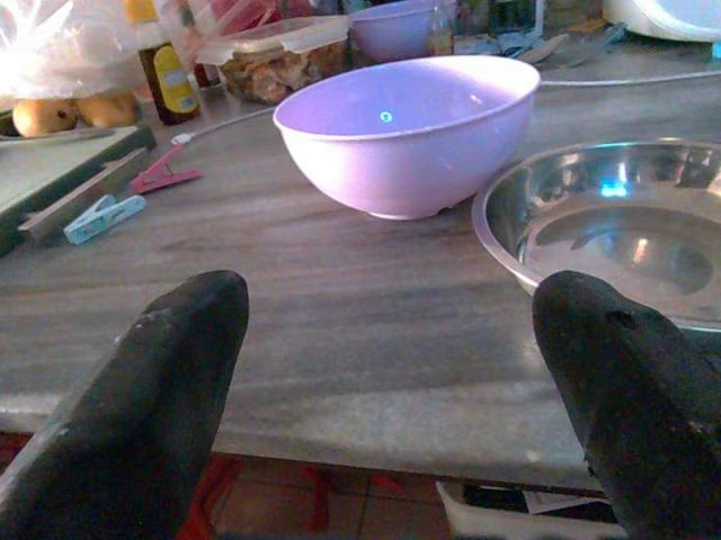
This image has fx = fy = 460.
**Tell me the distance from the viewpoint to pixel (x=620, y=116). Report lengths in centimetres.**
around 32.1 centimetres

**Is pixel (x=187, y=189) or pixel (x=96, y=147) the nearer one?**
pixel (x=187, y=189)

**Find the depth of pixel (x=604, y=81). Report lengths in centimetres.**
around 37.7 centimetres

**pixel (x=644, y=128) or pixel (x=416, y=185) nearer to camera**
pixel (x=416, y=185)

